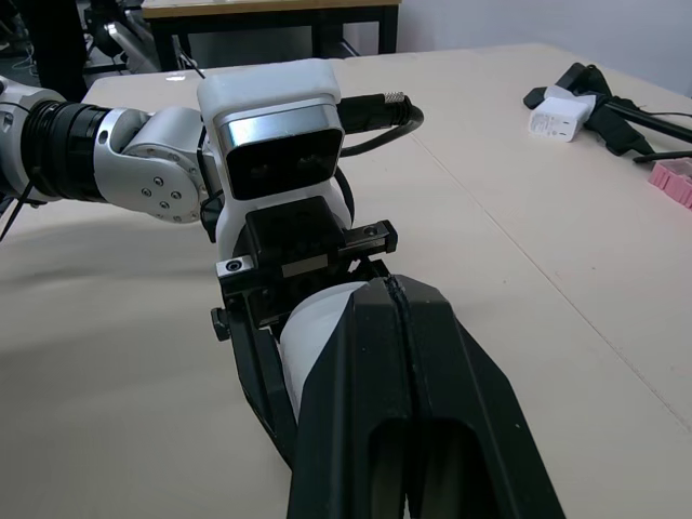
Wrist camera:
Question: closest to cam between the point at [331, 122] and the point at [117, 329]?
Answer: point at [331, 122]

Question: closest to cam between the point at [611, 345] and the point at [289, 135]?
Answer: point at [289, 135]

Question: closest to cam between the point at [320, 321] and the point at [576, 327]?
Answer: point at [320, 321]

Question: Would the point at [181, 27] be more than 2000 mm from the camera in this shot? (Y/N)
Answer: N

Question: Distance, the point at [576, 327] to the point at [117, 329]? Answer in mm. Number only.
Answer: 277

